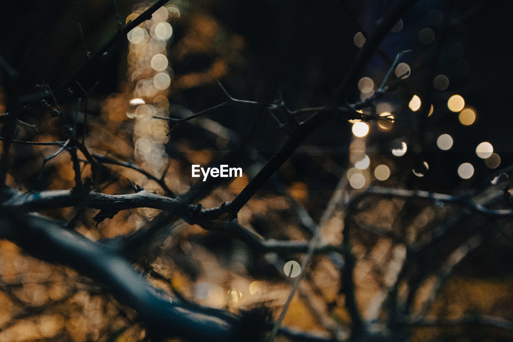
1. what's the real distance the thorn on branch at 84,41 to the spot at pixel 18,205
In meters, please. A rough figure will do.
About 0.20 metres
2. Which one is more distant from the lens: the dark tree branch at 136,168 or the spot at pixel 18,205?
The dark tree branch at 136,168
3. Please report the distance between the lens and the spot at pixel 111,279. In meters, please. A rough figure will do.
About 0.34 metres
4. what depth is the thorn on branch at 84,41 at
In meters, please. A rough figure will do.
About 0.37 metres
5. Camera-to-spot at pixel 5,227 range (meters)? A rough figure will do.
About 0.34 metres
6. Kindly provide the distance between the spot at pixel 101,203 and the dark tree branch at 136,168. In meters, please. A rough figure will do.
About 0.10 metres
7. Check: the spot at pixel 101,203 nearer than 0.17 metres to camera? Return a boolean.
False
